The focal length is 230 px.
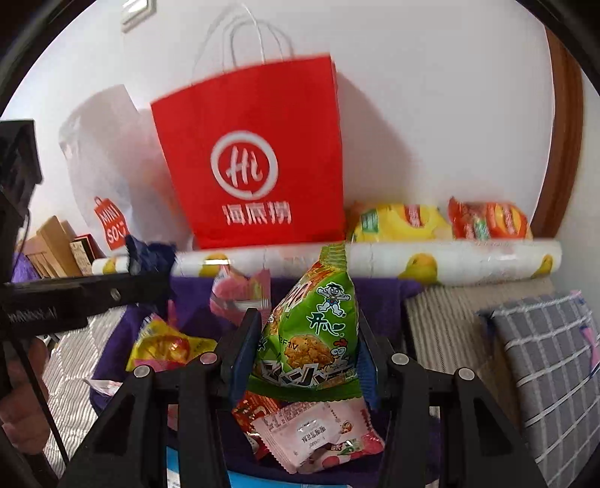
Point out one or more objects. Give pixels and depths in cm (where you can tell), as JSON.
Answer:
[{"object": "yellow packet", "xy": [165, 345], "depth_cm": 18.7}, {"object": "pink packet", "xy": [319, 436], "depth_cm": 12.0}, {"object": "green snack bag", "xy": [315, 330], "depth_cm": 9.1}, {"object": "red paper bag", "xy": [255, 161], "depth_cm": 24.3}, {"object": "grey checked cushion", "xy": [551, 360]}]

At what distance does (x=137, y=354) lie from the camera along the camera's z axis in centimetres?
16.8

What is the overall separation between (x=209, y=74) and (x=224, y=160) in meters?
0.179

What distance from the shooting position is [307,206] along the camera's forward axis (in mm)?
274

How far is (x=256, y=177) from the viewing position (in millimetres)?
256

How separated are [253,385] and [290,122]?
0.232 meters

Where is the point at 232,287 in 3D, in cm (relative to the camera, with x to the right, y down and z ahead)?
(-7.8, 3.4, 23.6)

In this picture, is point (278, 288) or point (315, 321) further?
point (278, 288)

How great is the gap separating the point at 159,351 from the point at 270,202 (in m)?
0.212

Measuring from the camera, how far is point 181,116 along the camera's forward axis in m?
0.209

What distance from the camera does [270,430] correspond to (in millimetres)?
134

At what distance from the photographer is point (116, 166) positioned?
8.92 inches

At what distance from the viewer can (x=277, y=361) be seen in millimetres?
92

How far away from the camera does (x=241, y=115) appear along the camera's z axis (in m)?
0.209

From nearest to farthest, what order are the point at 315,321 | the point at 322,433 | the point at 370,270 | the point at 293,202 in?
the point at 315,321, the point at 322,433, the point at 370,270, the point at 293,202

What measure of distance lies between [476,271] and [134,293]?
1.123 ft

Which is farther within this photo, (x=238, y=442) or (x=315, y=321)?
(x=238, y=442)

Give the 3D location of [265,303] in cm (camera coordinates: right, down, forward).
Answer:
(-4.1, 5.0, 23.6)
